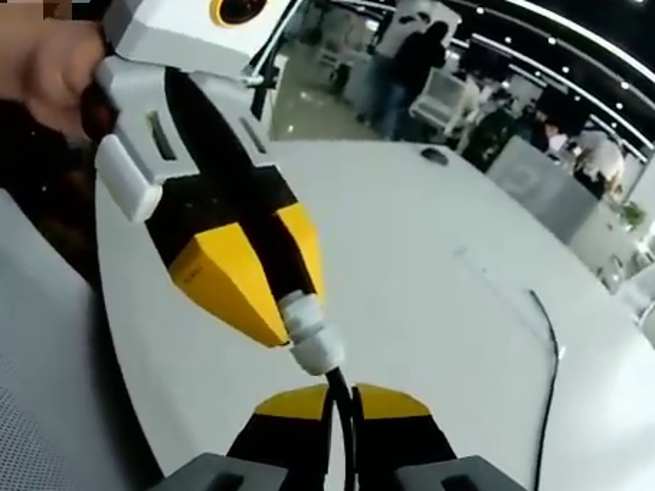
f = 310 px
The spot at pixel x=231, y=353 lies at roughly 29 cm from the camera.
In this photo, of the spot at pixel x=153, y=159 and the spot at pixel x=344, y=101, the more distant one is the spot at pixel x=344, y=101.
The Euclidean distance from the spot at pixel x=375, y=89 to the spot at pixel x=231, y=353 measures 354 cm.
The image puts the spot at pixel x=517, y=92 at a depth of 268 cm.
